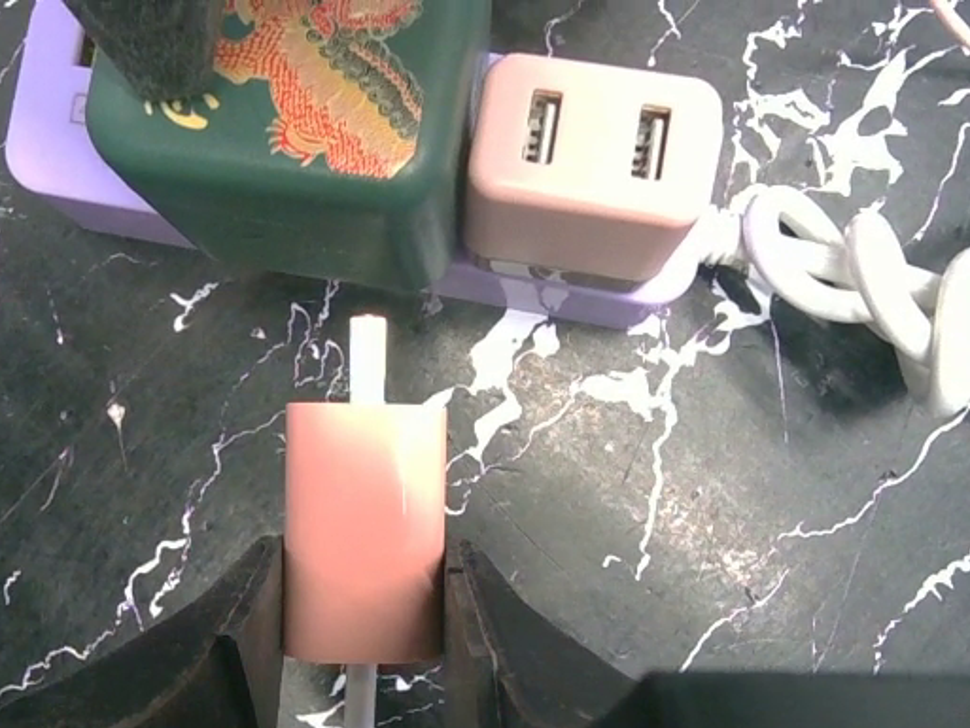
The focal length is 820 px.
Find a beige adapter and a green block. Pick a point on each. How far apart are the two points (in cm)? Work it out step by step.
Beige adapter: pixel (598, 137), depth: about 13.3 cm
Green block: pixel (297, 169), depth: about 12.0 cm
Offset across the image: about 4.8 cm
Depth offset = 13.3 - 12.0 = 1.3 cm
Straight-line distance = sqrt(offset across the image^2 + depth offset^2) = sqrt(4.8^2 + 1.3^2) = 5.0 cm
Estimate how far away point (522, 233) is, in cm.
14.7
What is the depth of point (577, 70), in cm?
13.4
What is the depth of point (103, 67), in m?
0.12
